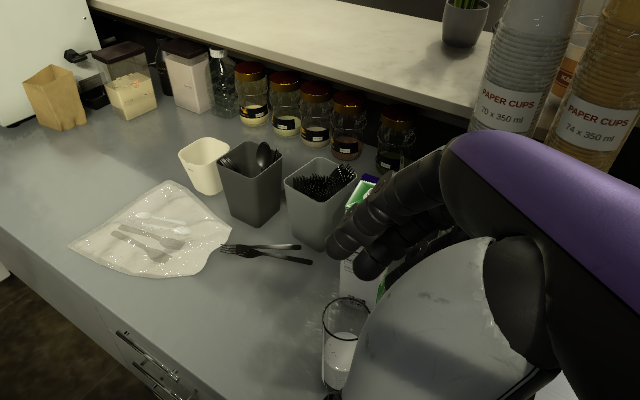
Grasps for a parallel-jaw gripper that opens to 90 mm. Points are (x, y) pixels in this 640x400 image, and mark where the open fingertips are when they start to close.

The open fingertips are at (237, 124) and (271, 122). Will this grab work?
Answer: No

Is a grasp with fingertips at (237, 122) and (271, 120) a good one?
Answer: No

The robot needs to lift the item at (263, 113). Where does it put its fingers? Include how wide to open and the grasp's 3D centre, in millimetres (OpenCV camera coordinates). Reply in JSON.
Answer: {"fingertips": [[238, 117], [270, 116]], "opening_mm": 89, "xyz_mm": [-181, -229, 1160]}

